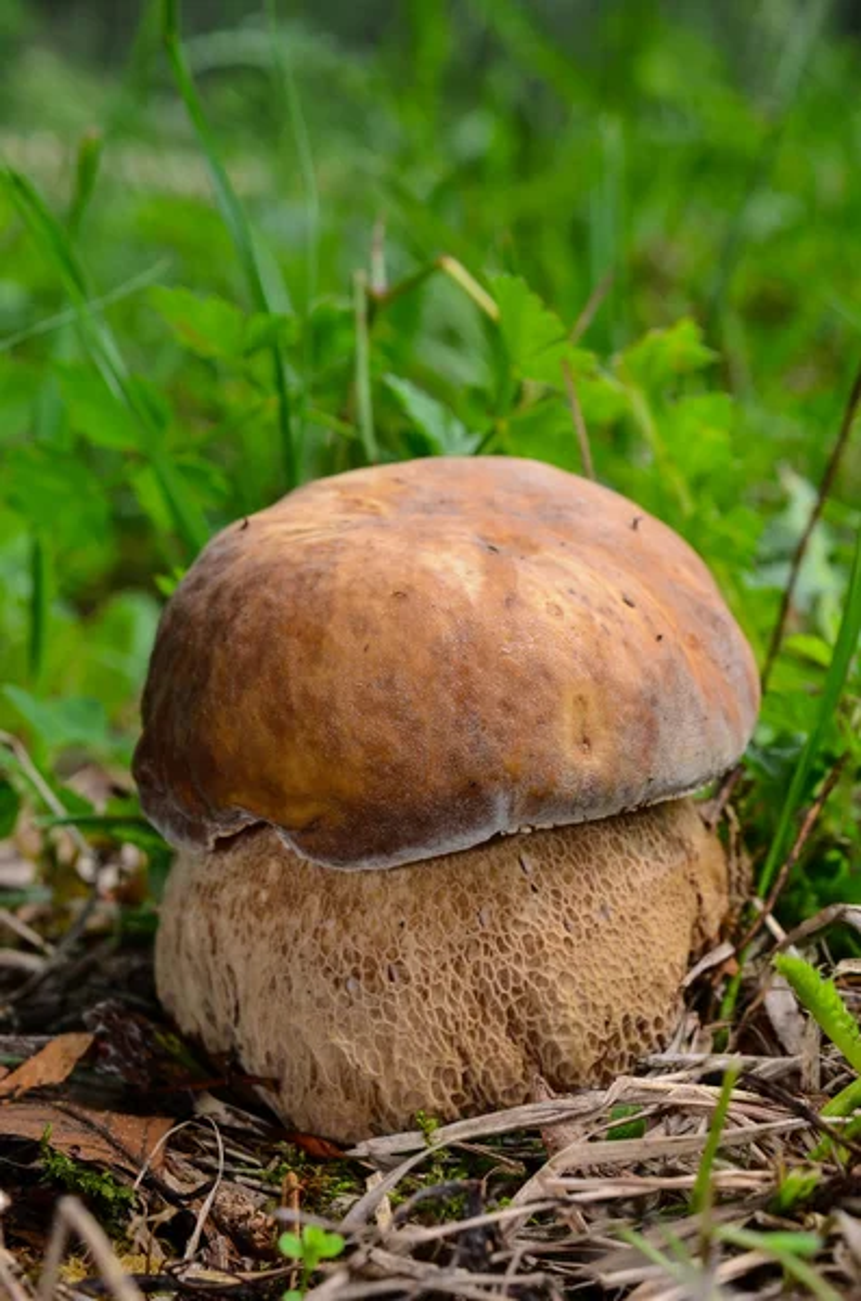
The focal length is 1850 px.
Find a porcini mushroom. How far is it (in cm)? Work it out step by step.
Location: (434, 790)
Opposite edges: (343, 1135), (532, 465)
Apparent size = sqrt((532 - 343)^2 + (1135 - 465)^2) = 696 px
Physical size ≈ 10.6 cm
Depth = focal length * physical size / apparent size = 1850 * 10.6 / 696 = 28.2 cm
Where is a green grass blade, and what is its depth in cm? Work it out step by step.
Location: (363, 367)
Opposite edges: (358, 272), (369, 462)
Apparent size = sqrt((369 - 358)^2 + (462 - 272)^2) = 190 px
Physical size ≈ 3.6 cm
Depth = focal length * physical size / apparent size = 1850 * 3.6 / 190 = 35.1 cm
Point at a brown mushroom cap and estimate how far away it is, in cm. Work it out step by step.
Location: (439, 666)
Opposite edges: (144, 701), (738, 632)
Apparent size = sqrt((738 - 144)^2 + (701 - 632)^2) = 598 px
Physical size ≈ 8.9 cm
Depth = focal length * physical size / apparent size = 1850 * 8.9 / 598 = 27.5 cm
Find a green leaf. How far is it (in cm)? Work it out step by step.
Location: (217, 324)
Opposite edges: (152, 304), (283, 341)
Apparent size = sqrt((283 - 152)^2 + (341 - 304)^2) = 136 px
Physical size ≈ 2.5 cm
Depth = focal length * physical size / apparent size = 1850 * 2.5 / 136 = 34.0 cm
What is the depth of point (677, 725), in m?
0.28
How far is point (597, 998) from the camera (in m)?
0.28
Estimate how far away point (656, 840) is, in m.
0.30
